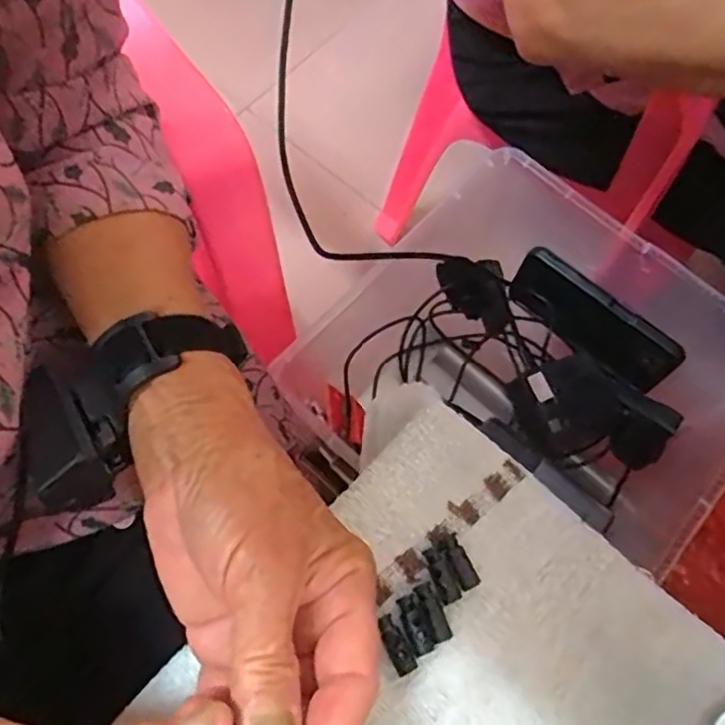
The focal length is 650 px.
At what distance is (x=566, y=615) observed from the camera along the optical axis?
282mm

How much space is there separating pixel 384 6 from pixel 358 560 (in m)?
1.08

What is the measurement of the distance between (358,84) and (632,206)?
0.73 m

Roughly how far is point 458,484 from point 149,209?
0.653 ft

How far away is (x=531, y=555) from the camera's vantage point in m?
0.29

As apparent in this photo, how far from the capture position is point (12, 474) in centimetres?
31.8

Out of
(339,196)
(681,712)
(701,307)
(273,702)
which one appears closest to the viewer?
(273,702)

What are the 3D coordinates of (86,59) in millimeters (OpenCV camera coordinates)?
(-127, -139, 298)

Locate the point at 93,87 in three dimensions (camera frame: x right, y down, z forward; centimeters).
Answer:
(-13.1, -13.3, 31.4)

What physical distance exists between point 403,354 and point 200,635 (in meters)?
0.40

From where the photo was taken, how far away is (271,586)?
218 mm

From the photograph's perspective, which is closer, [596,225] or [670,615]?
[670,615]

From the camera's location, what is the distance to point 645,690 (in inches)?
10.70

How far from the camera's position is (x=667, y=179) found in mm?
518

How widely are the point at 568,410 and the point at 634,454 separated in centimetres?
6.5

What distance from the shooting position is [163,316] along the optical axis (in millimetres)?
289

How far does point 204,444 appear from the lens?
9.73 inches

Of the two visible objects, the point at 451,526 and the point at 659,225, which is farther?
the point at 659,225

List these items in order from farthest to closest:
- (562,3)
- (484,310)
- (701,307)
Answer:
(484,310)
(701,307)
(562,3)

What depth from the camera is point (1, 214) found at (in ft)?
0.85

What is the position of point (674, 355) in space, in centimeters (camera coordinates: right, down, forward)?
(27.3, -0.7, 56.7)

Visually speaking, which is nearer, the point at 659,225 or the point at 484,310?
the point at 659,225

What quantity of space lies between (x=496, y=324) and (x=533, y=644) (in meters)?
0.39
